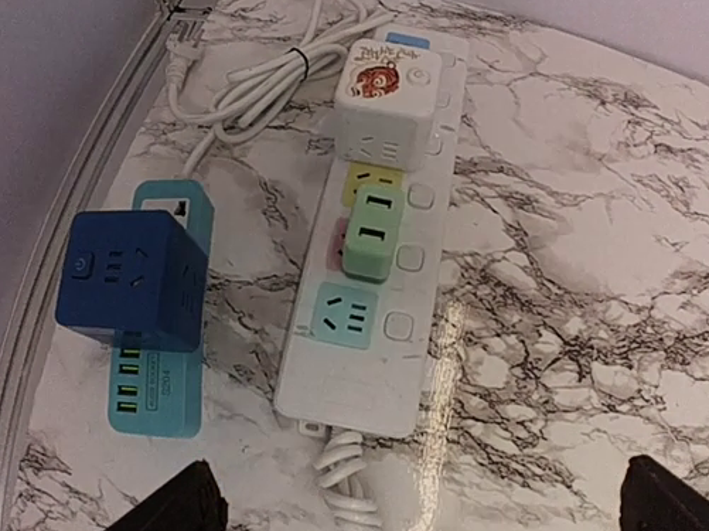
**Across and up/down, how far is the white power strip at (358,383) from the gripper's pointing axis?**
Left by 1.3 inches; down by 3.4 inches

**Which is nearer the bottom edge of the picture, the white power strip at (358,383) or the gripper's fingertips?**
The gripper's fingertips

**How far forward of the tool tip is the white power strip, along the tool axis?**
About 5.3 inches

